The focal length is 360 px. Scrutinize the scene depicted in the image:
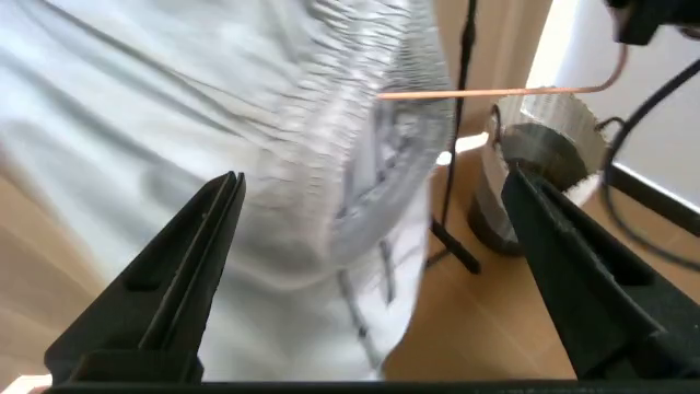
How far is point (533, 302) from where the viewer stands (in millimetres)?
1177

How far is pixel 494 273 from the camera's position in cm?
125.9

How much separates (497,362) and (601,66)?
1.070m

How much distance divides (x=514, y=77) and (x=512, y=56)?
0.365 ft

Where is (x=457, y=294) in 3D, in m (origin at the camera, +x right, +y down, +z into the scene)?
(0.387, 0.334, 1.214)

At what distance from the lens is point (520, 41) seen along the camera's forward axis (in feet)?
4.128

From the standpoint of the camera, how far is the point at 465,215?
4.564 ft

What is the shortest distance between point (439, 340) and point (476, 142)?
0.823 meters

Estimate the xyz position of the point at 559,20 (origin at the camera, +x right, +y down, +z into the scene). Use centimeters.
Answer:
(76.3, -62.9, 124.9)

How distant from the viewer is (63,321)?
3.369ft

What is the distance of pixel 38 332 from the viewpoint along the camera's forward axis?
39.58 inches

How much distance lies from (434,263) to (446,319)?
20.3 centimetres

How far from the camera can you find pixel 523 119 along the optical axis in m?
1.188

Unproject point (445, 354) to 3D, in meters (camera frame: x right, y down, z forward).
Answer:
(0.313, 0.485, 1.095)

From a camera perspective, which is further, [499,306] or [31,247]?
[499,306]

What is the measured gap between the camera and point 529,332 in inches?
43.47

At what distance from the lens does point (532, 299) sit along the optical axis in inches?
46.41

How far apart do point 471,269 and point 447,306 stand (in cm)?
16.4

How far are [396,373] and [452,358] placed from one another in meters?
0.180
